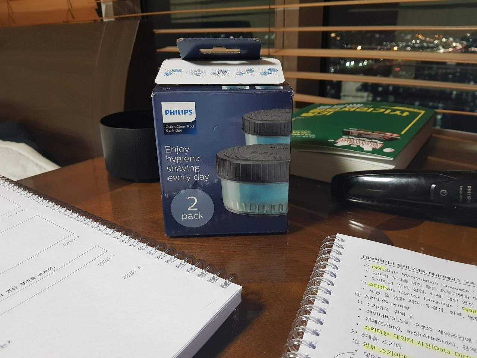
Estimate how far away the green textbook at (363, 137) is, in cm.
48.2
